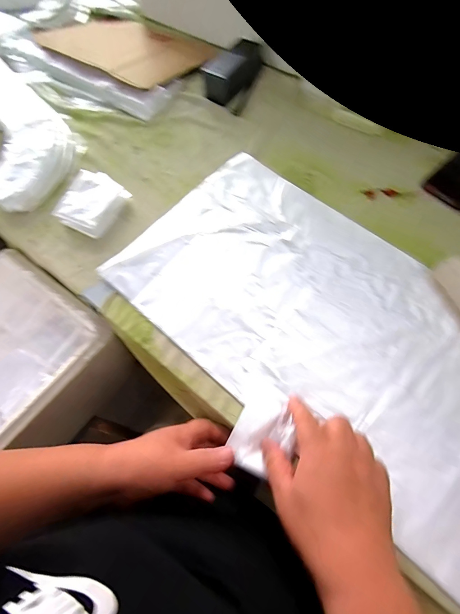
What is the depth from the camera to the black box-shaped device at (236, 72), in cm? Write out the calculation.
Edge pixels: (245, 39), (215, 103)
Physical size across the view ≈ 13.4 cm
Size in the image = √((245 − 215)² + (103 − 39)²) = 71 px
Focal length ≈ 310 px
Depth = focal length × physical size / size in the image = 310 × 13.4 / 71 = 58.5 cm
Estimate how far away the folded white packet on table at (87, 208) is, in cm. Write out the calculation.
Edge pixels: (109, 176), (71, 229)
Physical size across the view ≈ 9.9 cm
Size in the image = √((109 − 71)² + (229 − 176)²) = 65 px
Depth = focal length × physical size / size in the image = 310 × 9.9 / 65 = 47.2 cm
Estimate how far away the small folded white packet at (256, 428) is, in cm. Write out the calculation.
Edge pixels: (260, 380), (260, 479)
Physical size across the view ≈ 10.9 cm
Size in the image = 479 − 380 = 99 px
Depth = focal length × physical size / size in the image = 310 × 10.9 / 99 = 34.1 cm
